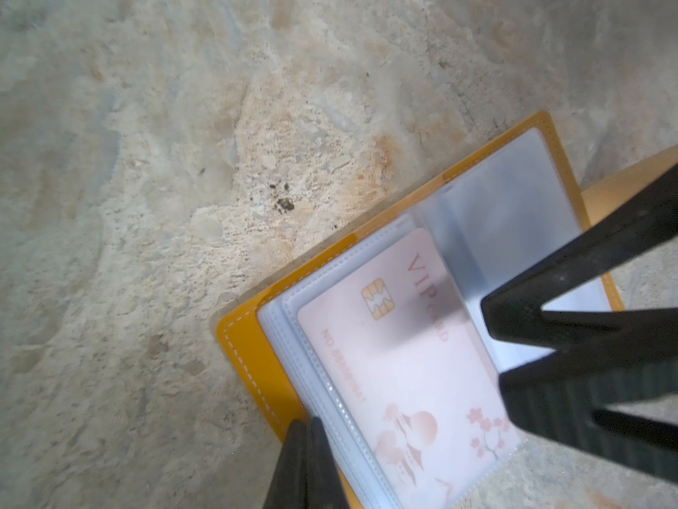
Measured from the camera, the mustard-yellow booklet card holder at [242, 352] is 90 mm away.
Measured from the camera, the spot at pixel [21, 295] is 71 mm away.
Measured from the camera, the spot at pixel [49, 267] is 74 mm away.
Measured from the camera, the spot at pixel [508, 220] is 128 mm away.
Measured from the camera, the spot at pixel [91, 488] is 73 mm away.
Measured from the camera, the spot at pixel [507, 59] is 142 mm away.
